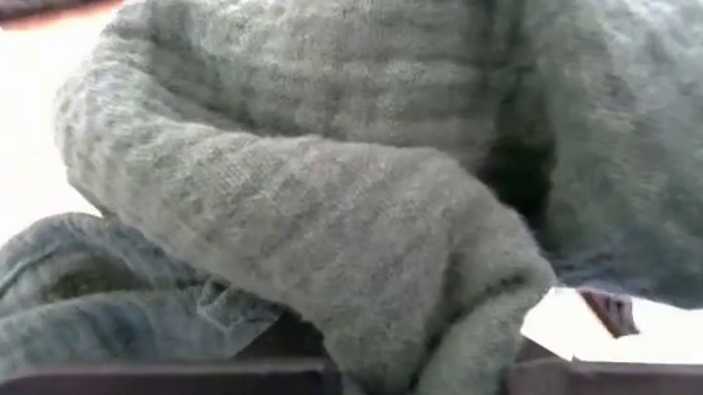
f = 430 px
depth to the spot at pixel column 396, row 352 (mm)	65
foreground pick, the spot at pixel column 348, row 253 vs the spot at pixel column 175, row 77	spot at pixel column 348, row 253
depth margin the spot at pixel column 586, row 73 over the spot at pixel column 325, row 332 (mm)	20
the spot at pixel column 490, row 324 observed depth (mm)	63
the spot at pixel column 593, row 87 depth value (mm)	83
